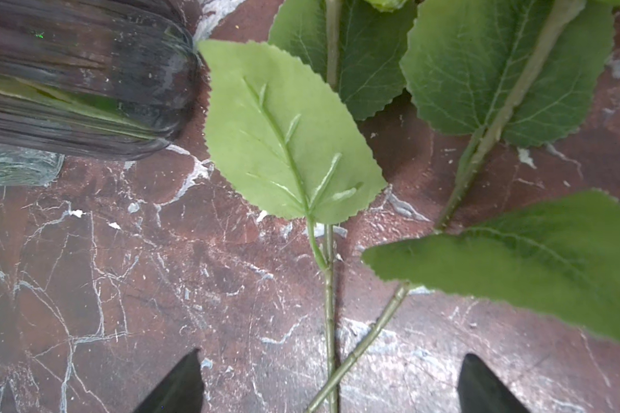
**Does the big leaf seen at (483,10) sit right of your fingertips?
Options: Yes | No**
Yes

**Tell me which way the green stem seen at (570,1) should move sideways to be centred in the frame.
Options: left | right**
left

